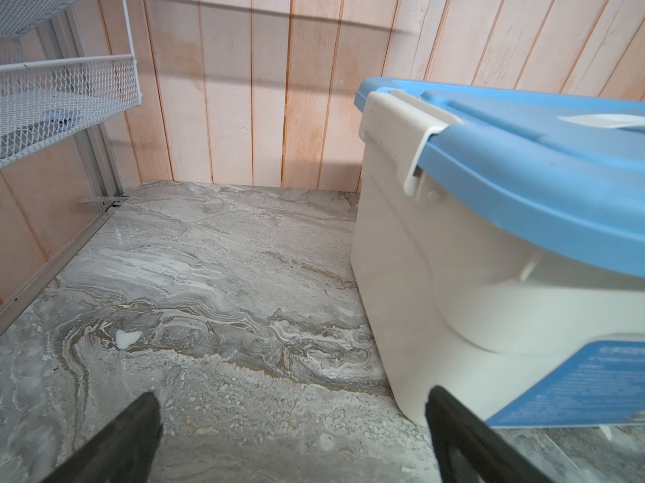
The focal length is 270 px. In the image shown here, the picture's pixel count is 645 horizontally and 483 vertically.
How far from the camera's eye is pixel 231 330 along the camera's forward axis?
236 millimetres

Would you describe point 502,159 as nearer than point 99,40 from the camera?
Yes

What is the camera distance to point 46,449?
14.6 centimetres

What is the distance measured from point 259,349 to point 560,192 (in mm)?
212

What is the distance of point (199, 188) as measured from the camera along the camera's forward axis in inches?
17.11

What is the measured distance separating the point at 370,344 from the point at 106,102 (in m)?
0.347

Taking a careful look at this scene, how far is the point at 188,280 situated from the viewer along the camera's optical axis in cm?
27.4

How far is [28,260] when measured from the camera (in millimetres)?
291

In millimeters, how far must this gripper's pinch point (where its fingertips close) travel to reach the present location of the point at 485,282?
91

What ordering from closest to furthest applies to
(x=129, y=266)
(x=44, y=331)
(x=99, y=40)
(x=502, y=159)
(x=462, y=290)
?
(x=502, y=159) < (x=462, y=290) < (x=44, y=331) < (x=129, y=266) < (x=99, y=40)

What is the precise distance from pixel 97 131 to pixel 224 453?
1.457 ft

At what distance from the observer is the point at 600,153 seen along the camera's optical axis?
0.122m

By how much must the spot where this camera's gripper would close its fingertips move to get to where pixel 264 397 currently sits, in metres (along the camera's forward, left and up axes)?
(0.105, 0.033, -0.057)

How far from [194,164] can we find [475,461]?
0.479m

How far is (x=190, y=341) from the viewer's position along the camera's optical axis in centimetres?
22.1

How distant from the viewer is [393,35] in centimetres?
39.8

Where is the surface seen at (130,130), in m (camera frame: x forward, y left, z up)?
(0.397, 0.302, 0.164)

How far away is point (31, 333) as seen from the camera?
0.654 ft

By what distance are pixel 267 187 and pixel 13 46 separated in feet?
1.077

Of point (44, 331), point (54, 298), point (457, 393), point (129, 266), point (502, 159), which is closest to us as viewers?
point (502, 159)

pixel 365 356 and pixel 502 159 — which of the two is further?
pixel 365 356

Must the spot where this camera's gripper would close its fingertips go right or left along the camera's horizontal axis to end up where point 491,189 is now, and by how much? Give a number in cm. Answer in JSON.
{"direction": "right", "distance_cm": 6.6}

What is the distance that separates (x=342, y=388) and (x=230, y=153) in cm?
37.3

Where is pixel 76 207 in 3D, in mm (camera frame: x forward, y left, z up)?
(367, 369, 49)

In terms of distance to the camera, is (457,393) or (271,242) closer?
(457,393)

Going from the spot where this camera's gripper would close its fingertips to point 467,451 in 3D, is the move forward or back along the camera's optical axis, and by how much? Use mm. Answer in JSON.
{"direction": "back", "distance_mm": 17}

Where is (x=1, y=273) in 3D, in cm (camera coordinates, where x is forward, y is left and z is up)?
(26.0, 35.7, -3.2)
